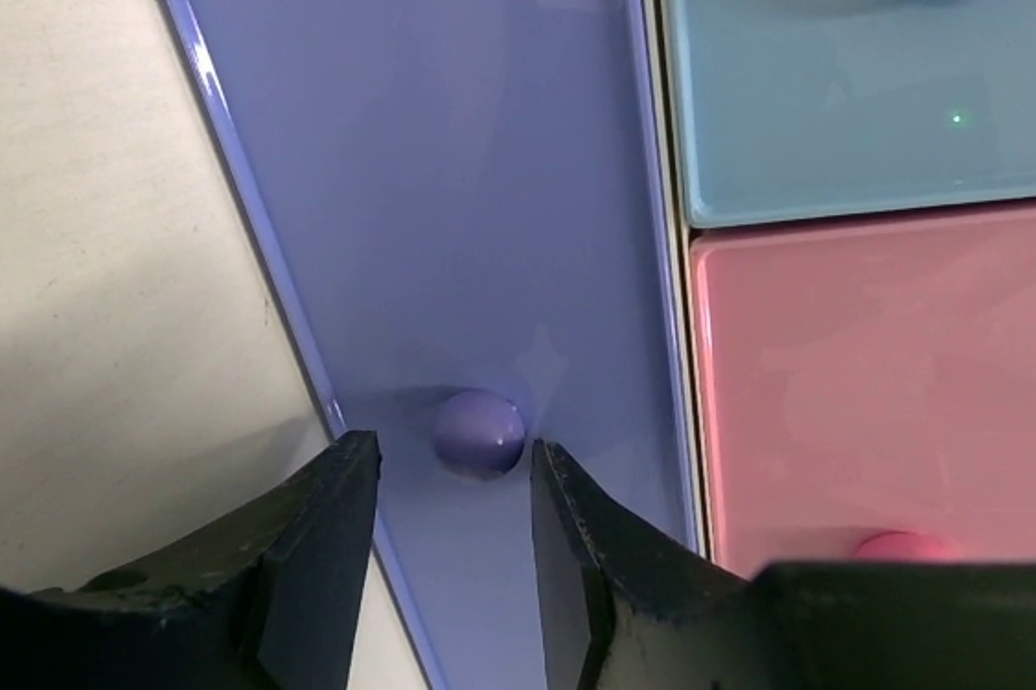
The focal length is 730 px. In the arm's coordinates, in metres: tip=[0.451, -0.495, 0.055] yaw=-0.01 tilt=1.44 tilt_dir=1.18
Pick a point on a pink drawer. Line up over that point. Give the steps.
Pink drawer: at (884, 385)
Spot straight below the gripper: (449, 453)
Gap right in the picture ≈ -0.005 m (as if seen from straight overhead; perspective puts the point's pixel right of the landing spot)
Gap up in the picture ≈ 0.007 m
Picture right, in the arm's axes = (cos(yaw), sin(yaw)) = (cos(-0.01), sin(-0.01)) = (1.000, -0.010)
Picture up, in the arm's axes = (-sin(yaw), cos(yaw)) = (0.010, 1.000)
Move = gap right · picture right + gap up · picture up = -0.005 · (1.000, -0.010) + 0.007 · (0.010, 1.000) = (-0.005, 0.007) m
Target = tip + move = (0.451, -0.495) + (-0.005, 0.007) = (0.446, -0.488) m
Distance to move = √((-0.005)² + 0.007²) = 0.009 m
Lined up before the move (within 0.02 m)? 0.009 < 0.02, so yes
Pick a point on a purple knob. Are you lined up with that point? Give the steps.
Purple knob: at (479, 431)
Spot straight below the gripper: (449, 453)
Gap right in the picture ≈ -0.016 m (as if seen from straight overhead; perspective puts the point's pixel right of the landing spot)
Gap up in the picture ≈ 0.001 m
Picture right, in the arm's axes = (cos(yaw), sin(yaw)) = (cos(-0.01), sin(-0.01)) = (1.000, -0.010)
Picture up, in the arm's axes = (-sin(yaw), cos(yaw)) = (0.010, 1.000)
Move = gap right · picture right + gap up · picture up = -0.016 · (1.000, -0.010) + 0.001 · (0.010, 1.000) = (-0.016, 0.001) m
Target = tip + move = (0.451, -0.495) + (-0.016, 0.001) = (0.435, -0.494) m
Distance to move = √((-0.016)² + 0.001²) = 0.016 m
Lined up (within 0.02 m)? 0.016 < 0.02, so yes
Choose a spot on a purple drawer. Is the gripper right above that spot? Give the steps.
Purple drawer: at (442, 164)
Spot straight below the gripper: (449, 453)
Gap right in the picture ≈ -0.045 m
Gap up in the picture ≈ 0.038 m
Picture right, in the arm's axes = (cos(yaw), sin(yaw)) = (cos(-0.01), sin(-0.01)) = (1.000, -0.010)
Picture up, in the arm's axes = (-sin(yaw), cos(yaw)) = (0.010, 1.000)
Move = gap right · picture right + gap up · picture up = -0.045 · (1.000, -0.010) + 0.038 · (0.010, 1.000) = (-0.045, 0.038) m
Target = tip + move = (0.451, -0.495) + (-0.045, 0.038) = (0.406, -0.457) m
Distance to move = √((-0.045)² + 0.038²) = 0.059 m
Lined up (within 0.02 m)? 0.059 ≥ 0.02, so no
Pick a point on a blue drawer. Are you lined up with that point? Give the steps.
Blue drawer: at (847, 91)
Spot straight below the gripper: (449, 453)
Gap right in the picture ≈ -0.040 m (as if seen from straight overhead; perspective puts the point's pixel right of the landing spot)
Gap up in the picture ≈ 0.041 m
Picture right, in the arm's axes = (cos(yaw), sin(yaw)) = (cos(-0.01), sin(-0.01)) = (1.000, -0.010)
Picture up, in the arm's axes = (-sin(yaw), cos(yaw)) = (0.010, 1.000)
Move = gap right · picture right + gap up · picture up = -0.040 · (1.000, -0.010) + 0.041 · (0.010, 1.000) = (-0.040, 0.041) m
Target = tip + move = (0.451, -0.495) + (-0.040, 0.041) = (0.411, -0.454) m
Distance to move = √((-0.040)² + 0.041²) = 0.057 m
Lined up (within 0.02 m)? 0.057 ≥ 0.02, so no
